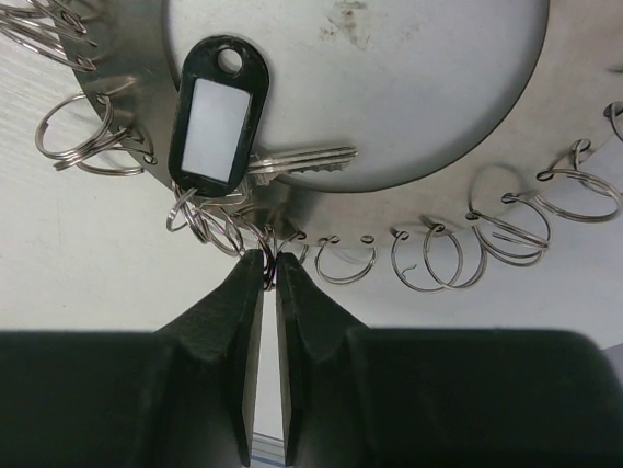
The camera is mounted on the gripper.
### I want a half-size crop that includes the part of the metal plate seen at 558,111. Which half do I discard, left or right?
Left.

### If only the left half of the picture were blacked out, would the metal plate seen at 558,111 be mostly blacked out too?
No.

